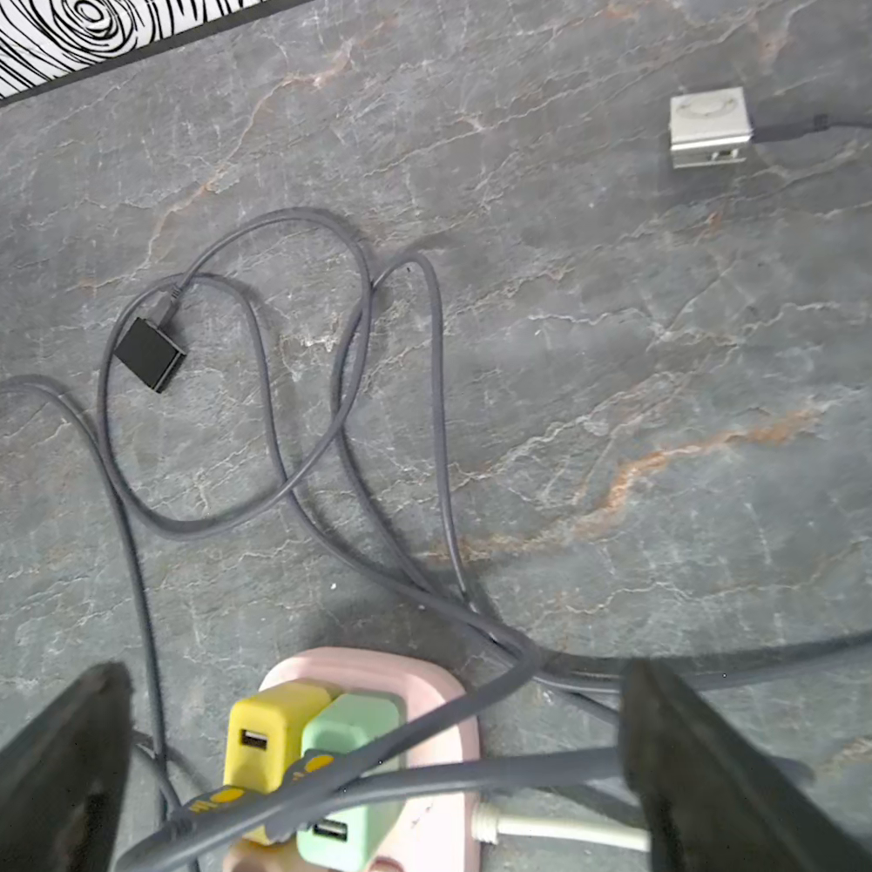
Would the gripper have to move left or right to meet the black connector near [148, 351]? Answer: left
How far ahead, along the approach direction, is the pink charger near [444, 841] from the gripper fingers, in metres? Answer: 0.060
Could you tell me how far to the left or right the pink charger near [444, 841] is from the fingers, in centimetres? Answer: 2.4 to the right
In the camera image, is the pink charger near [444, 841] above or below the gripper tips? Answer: below
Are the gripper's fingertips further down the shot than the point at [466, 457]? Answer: yes
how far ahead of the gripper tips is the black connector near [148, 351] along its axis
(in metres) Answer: 0.262
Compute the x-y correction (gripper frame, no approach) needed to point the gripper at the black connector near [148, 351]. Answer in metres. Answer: 0.145 to the left, then 0.070 down
